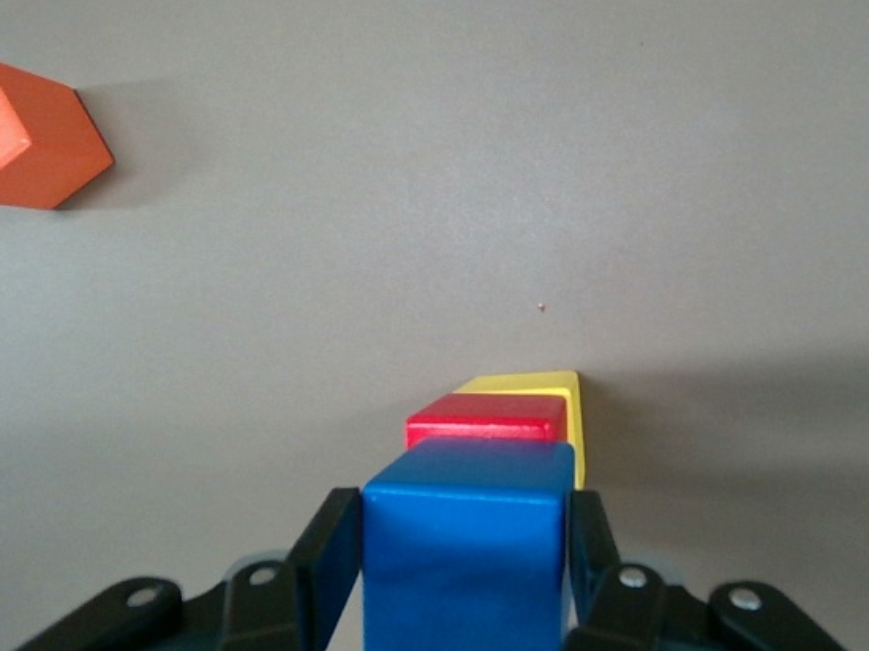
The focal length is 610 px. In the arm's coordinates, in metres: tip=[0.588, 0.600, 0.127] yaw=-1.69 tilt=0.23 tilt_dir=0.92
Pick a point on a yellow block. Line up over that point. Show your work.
Yellow block: at (556, 384)
Going straight down, the gripper lands at: (469, 523)
Error right in the image ≈ 0.012 m
Error up in the image ≈ 0.025 m
Image right, in the arm's axes = (cos(yaw), sin(yaw)) = (cos(-1.69), sin(-1.69)) = (-0.119, -0.993)
Image up, in the arm's axes = (-sin(yaw), cos(yaw)) = (0.993, -0.119)
Move = error right · image right + error up · image up = 0.012 · (-0.119, -0.993) + 0.025 · (0.993, -0.119) = (0.023, -0.015) m
Target = tip + move = (0.588, 0.600) + (0.023, -0.015) = (0.611, 0.585) m
Distance to move = √(0.023² + (-0.015)²) = 0.027 m
Lined up before moving (within 0.02 m)? 0.027 ≥ 0.02, so no
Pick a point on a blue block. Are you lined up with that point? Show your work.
Blue block: at (465, 515)
Going straight down, the gripper lands at: (469, 523)
Error right in the image ≈ 0.004 m
Error up in the image ≈ 0.009 m
Image right, in the arm's axes = (cos(yaw), sin(yaw)) = (cos(-1.69), sin(-1.69)) = (-0.119, -0.993)
Image up, in the arm's axes = (-sin(yaw), cos(yaw)) = (0.993, -0.119)
Move = error right · image right + error up · image up = 0.004 · (-0.119, -0.993) + 0.009 · (0.993, -0.119) = (0.008, -0.005) m
Target = tip + move = (0.588, 0.600) + (0.008, -0.005) = (0.596, 0.595) m
Distance to move = √(0.008² + (-0.005)²) = 0.009 m
Lined up (within 0.02 m)? 0.009 < 0.02, so yes
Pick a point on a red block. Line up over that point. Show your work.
Red block: at (458, 416)
Going straight down, the gripper lands at: (469, 523)
Error right in the image ≈ -0.012 m
Error up in the image ≈ 0.022 m
Image right, in the arm's axes = (cos(yaw), sin(yaw)) = (cos(-1.69), sin(-1.69)) = (-0.119, -0.993)
Image up, in the arm's axes = (-sin(yaw), cos(yaw)) = (0.993, -0.119)
Move = error right · image right + error up · image up = -0.012 · (-0.119, -0.993) + 0.022 · (0.993, -0.119) = (0.023, 0.009) m
Target = tip + move = (0.588, 0.600) + (0.023, 0.009) = (0.611, 0.609) m
Distance to move = √(0.023² + 0.009²) = 0.025 m
Lined up before moving (within 0.02 m)? 0.025 ≥ 0.02, so no
